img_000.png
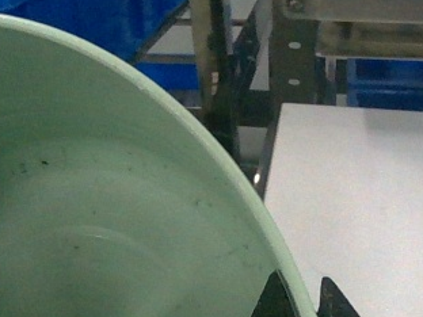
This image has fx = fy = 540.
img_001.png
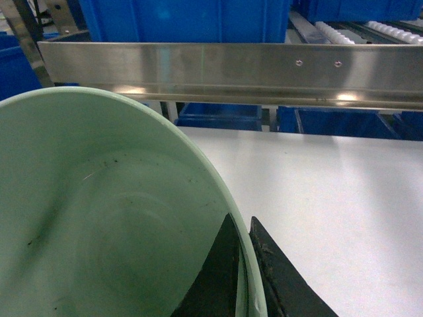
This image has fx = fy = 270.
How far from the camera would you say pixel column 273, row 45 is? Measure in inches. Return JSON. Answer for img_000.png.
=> {"estimate_in": 25.6}
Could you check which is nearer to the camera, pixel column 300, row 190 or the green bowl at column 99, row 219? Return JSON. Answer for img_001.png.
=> {"estimate": "green bowl at column 99, row 219"}
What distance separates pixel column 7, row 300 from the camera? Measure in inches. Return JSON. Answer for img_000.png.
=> {"estimate_in": 4.9}
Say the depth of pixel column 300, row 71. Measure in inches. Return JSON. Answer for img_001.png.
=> {"estimate_in": 16.5}
